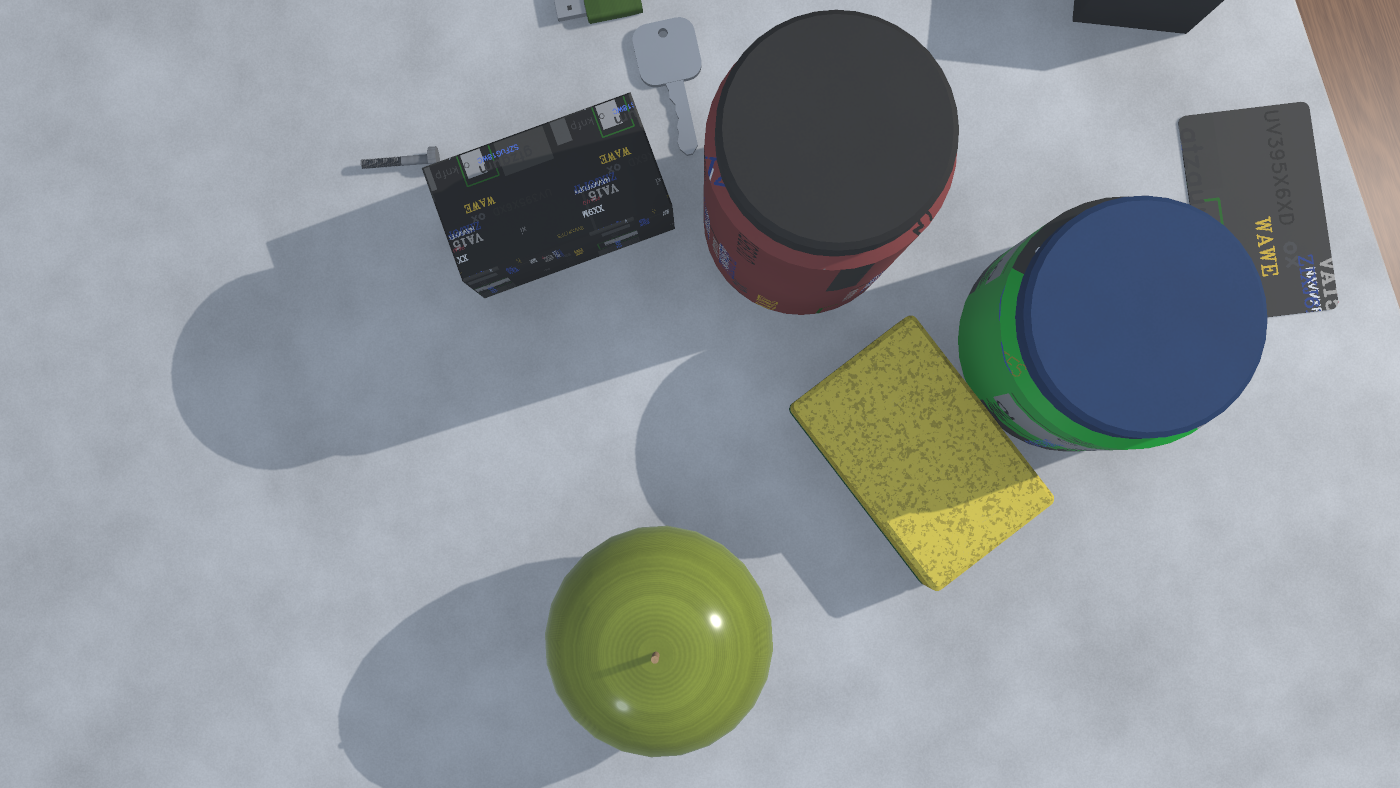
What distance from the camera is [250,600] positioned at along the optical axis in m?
0.516

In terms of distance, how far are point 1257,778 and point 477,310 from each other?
0.364 m

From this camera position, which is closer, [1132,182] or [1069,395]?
[1069,395]

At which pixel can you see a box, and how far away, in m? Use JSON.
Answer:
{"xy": [550, 197], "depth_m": 0.474}

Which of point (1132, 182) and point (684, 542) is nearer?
point (684, 542)

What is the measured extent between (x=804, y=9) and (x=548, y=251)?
6.06 inches

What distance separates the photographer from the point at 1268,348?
521 mm

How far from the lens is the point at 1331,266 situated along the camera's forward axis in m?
0.522

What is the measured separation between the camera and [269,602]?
1.692ft

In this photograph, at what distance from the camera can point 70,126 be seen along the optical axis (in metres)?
0.526

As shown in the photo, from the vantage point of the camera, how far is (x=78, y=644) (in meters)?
0.515

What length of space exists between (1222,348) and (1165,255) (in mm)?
36

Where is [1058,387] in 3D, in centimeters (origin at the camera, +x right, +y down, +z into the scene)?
(11.8, -0.2, 42.2)

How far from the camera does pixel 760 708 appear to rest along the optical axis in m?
0.513

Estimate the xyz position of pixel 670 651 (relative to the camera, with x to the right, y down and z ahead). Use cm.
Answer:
(-1.0, 8.8, 43.8)

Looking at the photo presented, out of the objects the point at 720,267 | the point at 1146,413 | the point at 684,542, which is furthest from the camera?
the point at 720,267

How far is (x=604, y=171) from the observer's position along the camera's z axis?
474 mm

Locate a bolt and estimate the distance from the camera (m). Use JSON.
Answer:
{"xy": [403, 160], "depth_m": 0.518}

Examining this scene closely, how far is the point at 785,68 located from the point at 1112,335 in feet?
0.463
